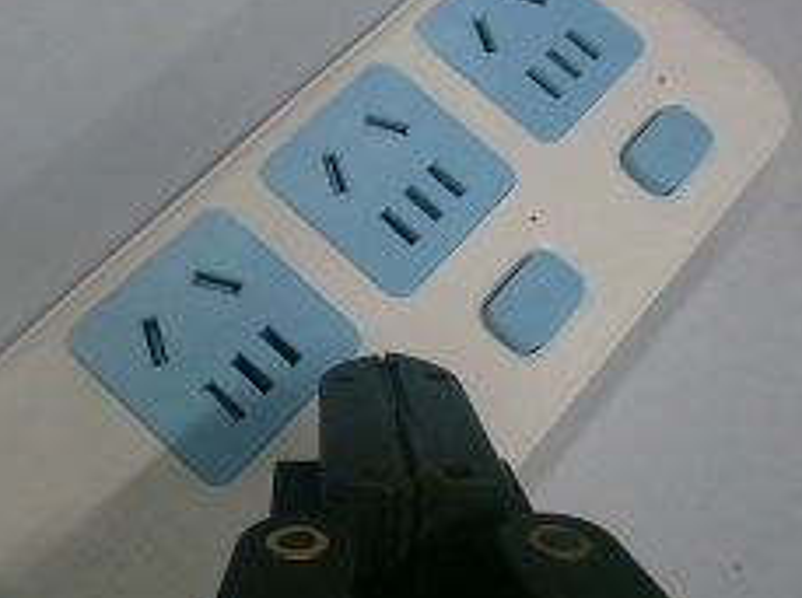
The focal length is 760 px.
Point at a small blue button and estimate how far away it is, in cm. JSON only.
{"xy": [530, 309], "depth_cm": 12.8}
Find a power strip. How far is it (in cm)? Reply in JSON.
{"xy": [457, 215], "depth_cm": 13.2}
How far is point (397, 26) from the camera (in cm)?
14.2
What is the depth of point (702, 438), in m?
0.159
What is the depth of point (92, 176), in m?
0.159
